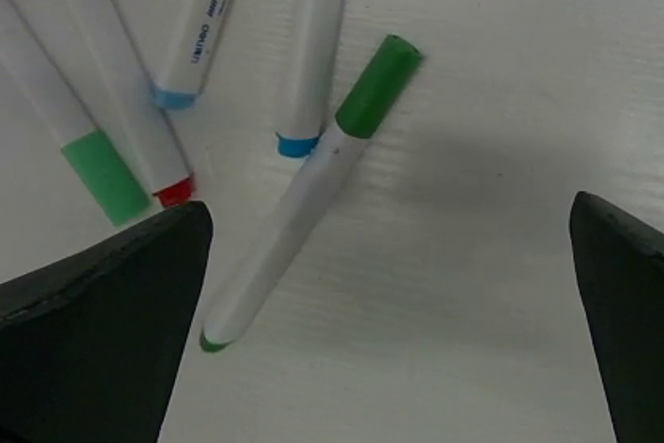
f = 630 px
1. Report the distance the red pen at pixel (91, 3) lies ahead of the fingertips along the gripper's heading. A rough figure will do. Reply in plain English.
The forward offset of the red pen at pixel (91, 3) from the gripper's fingertips along the tool axis is 7 cm.
2. The light green pen at pixel (10, 51): left or right of the hand? Reply in plain English.
Measured against the claw, the light green pen at pixel (10, 51) lies left.
3. How distant is the dark green pen at pixel (304, 201) from the gripper fingertips? A rough figure will do. Reply in plain English.
Straight-line range from the fingertips to the dark green pen at pixel (304, 201): 6 cm.
